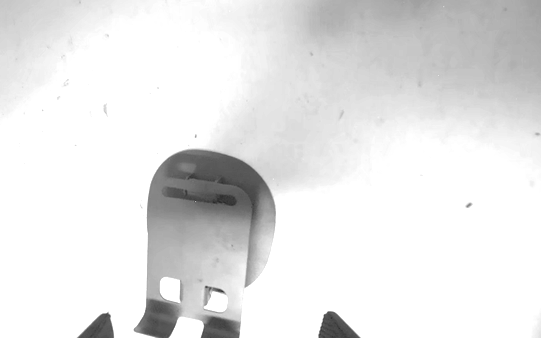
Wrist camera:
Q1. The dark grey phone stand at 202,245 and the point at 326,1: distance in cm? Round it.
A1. 13 cm.

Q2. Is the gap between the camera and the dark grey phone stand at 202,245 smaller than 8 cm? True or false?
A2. False.

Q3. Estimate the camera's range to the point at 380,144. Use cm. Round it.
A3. 14 cm.

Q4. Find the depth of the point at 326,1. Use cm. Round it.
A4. 14 cm.

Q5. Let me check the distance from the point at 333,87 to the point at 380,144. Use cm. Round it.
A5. 3 cm.

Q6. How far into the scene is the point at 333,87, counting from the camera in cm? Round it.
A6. 14 cm.

